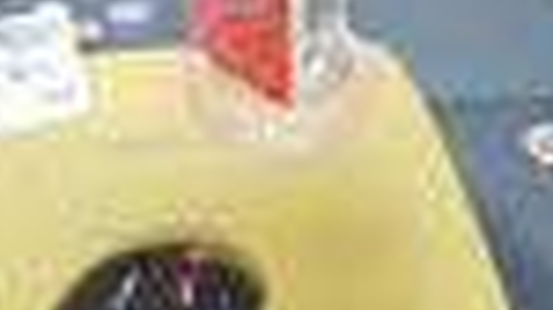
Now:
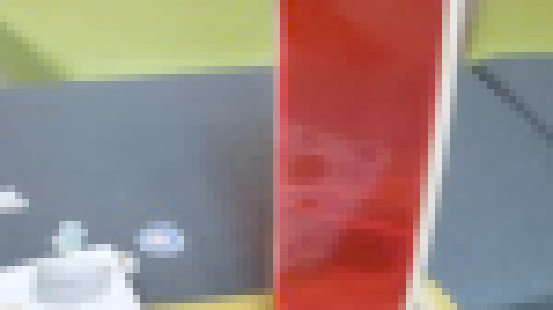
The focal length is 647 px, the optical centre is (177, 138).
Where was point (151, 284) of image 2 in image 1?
[104, 42]
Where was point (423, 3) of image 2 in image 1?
out of view
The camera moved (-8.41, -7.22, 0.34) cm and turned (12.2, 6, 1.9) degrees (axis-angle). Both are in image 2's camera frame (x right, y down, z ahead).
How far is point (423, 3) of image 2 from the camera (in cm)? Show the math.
Same point in image 1: out of view, so can't triangulate
Estimated depth ≈ 21.3 cm
